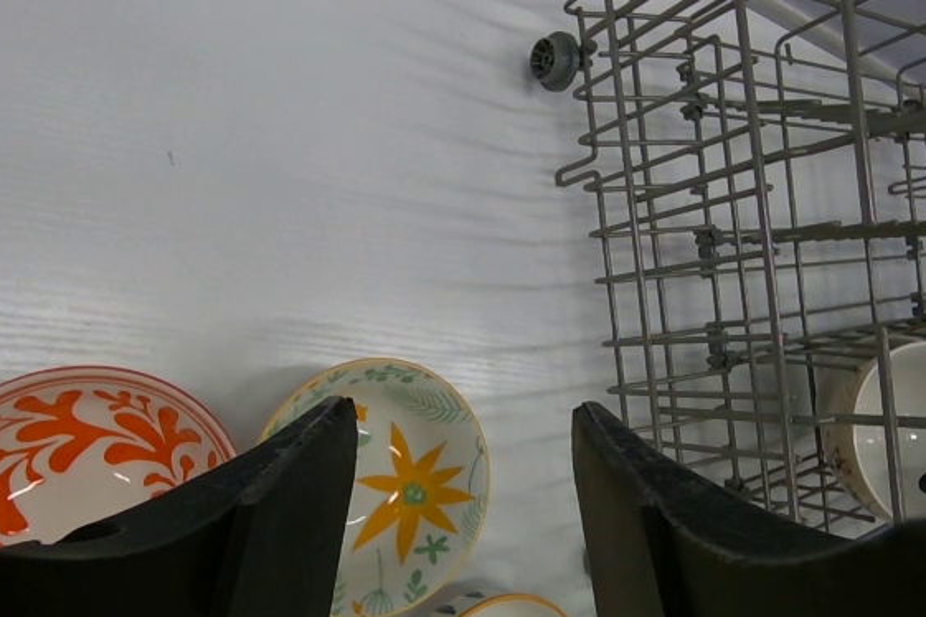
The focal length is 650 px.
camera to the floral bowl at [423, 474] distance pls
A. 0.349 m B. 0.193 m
A
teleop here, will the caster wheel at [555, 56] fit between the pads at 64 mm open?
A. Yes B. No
A
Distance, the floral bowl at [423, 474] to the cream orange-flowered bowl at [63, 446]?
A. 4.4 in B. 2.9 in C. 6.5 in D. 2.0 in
C
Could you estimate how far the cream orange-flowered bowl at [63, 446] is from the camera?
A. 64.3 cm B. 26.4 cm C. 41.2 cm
B
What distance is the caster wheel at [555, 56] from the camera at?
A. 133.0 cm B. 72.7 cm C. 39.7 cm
C
